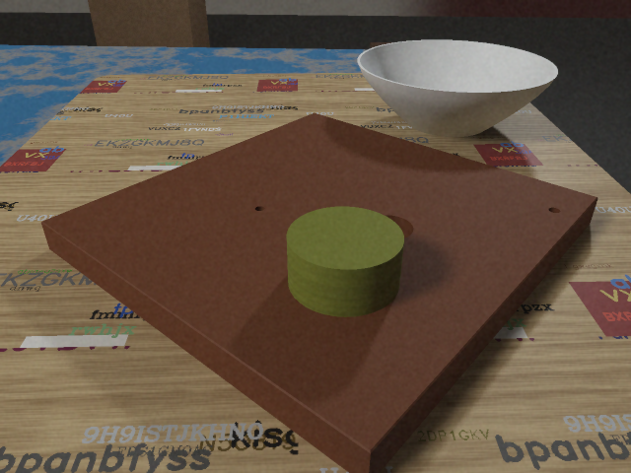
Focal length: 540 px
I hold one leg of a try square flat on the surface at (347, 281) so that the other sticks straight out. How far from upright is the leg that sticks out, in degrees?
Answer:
90 degrees
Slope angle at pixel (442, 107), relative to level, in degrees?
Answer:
52 degrees
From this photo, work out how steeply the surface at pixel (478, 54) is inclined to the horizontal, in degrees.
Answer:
56 degrees
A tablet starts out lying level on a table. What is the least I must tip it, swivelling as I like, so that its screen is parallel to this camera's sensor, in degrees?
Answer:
58 degrees
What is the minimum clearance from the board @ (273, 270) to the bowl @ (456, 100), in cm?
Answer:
2.6 cm
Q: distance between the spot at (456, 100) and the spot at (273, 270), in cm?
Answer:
17.6 cm
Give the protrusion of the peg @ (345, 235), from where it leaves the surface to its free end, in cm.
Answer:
2.1 cm
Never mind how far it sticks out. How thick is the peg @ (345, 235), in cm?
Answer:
4.3 cm
